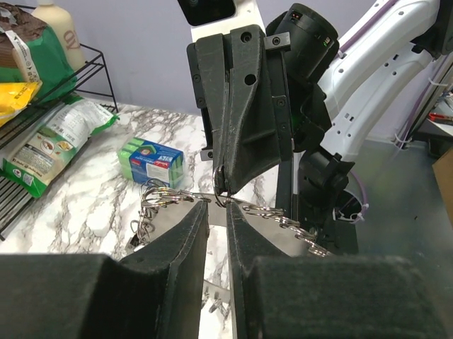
Right or left: which way would the blue-green sponge packet need to move to be horizontally centred in the frame? Answer: right
To be placed on the yellow chip bag at <16, 94>, does the blue-green sponge packet have to go down or up in the frame? Answer: up
right or left: where does the yellow chip bag at <16, 94> have to go to get to the blue-green sponge packet? Answer: right
Is the blue-green sponge packet less than 20 cm in width? Answer yes or no. Answer: yes
